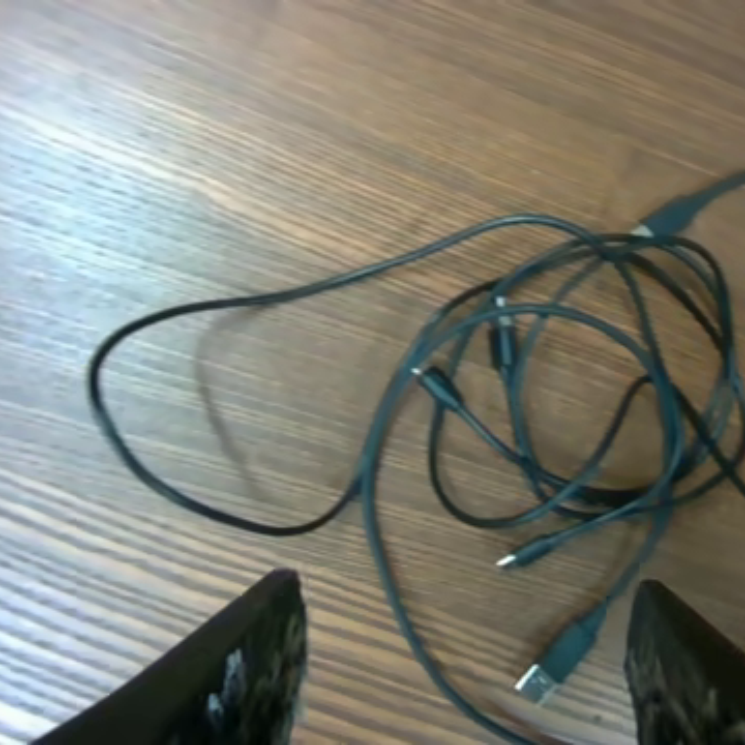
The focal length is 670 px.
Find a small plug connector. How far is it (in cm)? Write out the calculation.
Position in the image: (553, 665)
Edges: (526, 697), (605, 606)
Size in the image = sqrt((605 - 526)^2 + (697 - 606)^2) = 121 px
Actual size ≈ 5.1 cm
Distance from the camera = focal length * actual size / size in the image = 670 * 5.1 / 121 = 28.2 cm
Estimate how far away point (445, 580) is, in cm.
28.1
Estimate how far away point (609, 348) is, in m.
0.299
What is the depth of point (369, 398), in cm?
27.9
